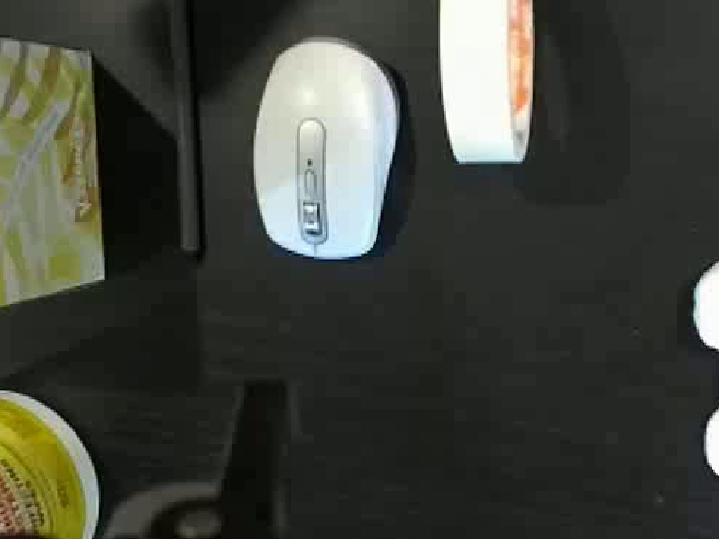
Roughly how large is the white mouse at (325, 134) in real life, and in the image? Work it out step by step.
Physical size: about 9.7 cm
Endpoints: (305, 254), (341, 41)
Size in the image = sqrt((341 - 305)^2 + (254 - 41)^2) = 216 px
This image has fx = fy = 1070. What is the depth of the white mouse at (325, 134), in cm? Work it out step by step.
Distance from the camera = focal length * physical size / size in the image = 1070 * 9.7 / 216 = 48.1 cm
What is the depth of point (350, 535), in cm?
53.0
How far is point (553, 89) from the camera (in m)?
0.472
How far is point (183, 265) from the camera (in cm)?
52.7
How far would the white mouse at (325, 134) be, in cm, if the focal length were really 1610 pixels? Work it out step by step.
Distance from the camera = focal length * physical size / size in the image = 1610 * 9.7 / 216 = 72.3 cm
